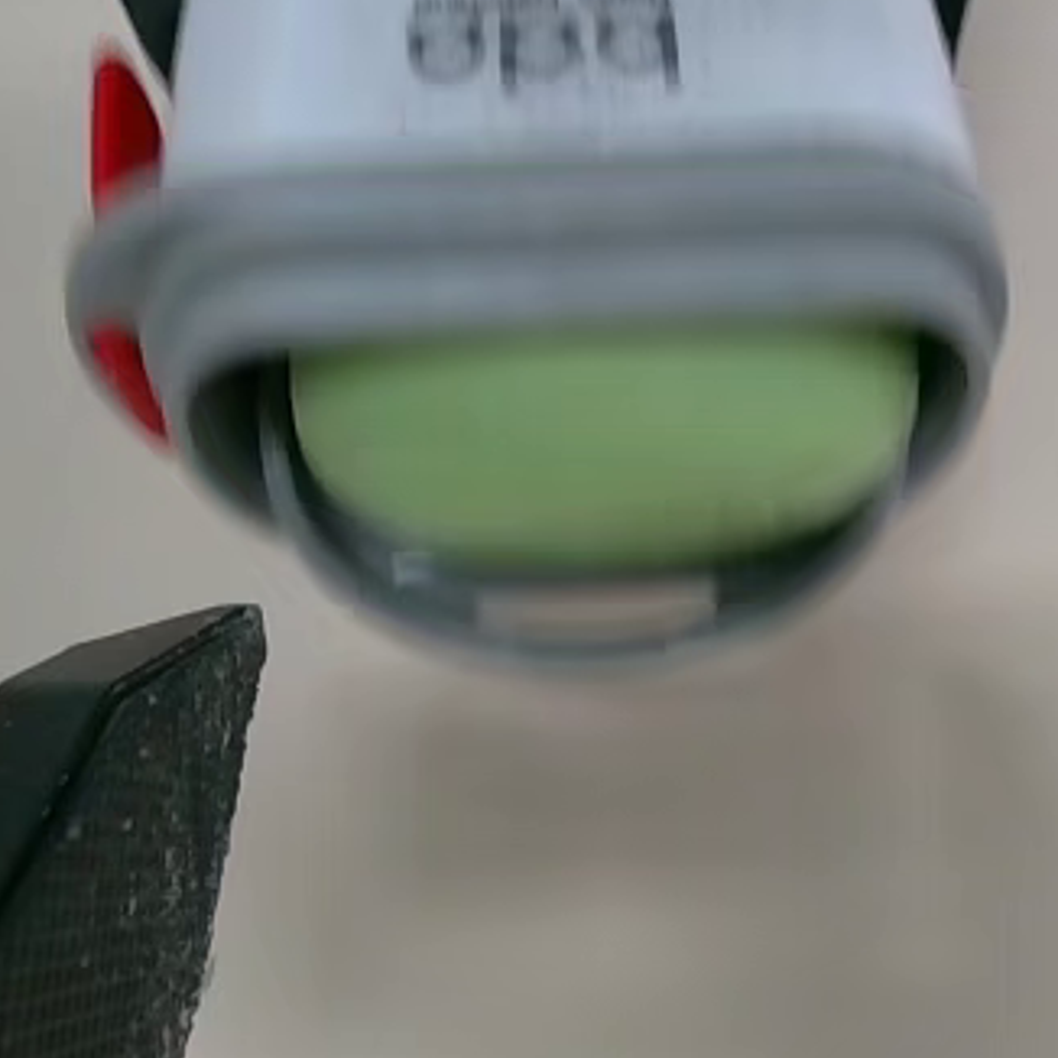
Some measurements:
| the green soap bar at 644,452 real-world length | 42 millimeters |
